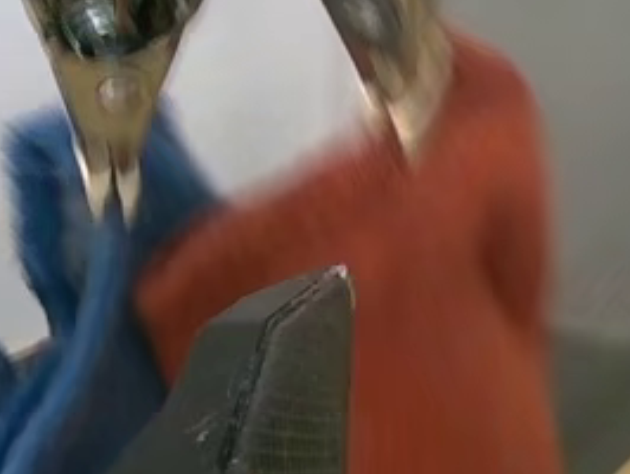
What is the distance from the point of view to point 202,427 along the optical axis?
76 millimetres

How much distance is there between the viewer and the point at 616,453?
30.4 centimetres

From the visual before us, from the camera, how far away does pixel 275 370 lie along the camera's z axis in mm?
83

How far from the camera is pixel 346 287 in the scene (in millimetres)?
107
